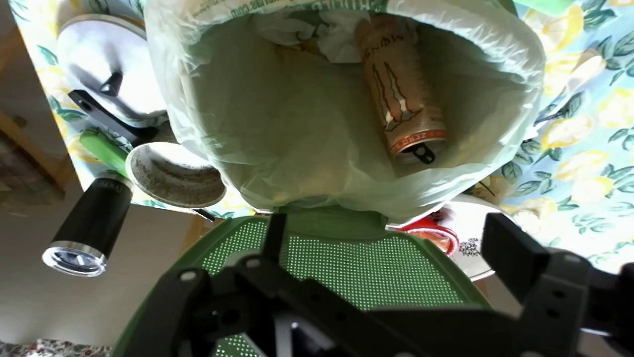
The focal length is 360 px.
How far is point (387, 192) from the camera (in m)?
0.325
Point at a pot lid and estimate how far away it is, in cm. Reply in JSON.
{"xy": [112, 60], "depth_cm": 48.2}
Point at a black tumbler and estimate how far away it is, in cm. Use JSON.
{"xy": [89, 223], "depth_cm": 61.5}
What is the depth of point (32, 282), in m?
1.390
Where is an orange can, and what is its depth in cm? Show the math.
Location: (401, 84)
Endpoints: (372, 99), (426, 81)
Span in pixels = √((426 - 372)² + (99 - 81)²) = 57 px
Physical span ≈ 5.5 cm
Depth = focal length · physical span / span in pixels = 360 · 5.5 / 57 = 34.7 cm
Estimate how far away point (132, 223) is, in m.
1.597
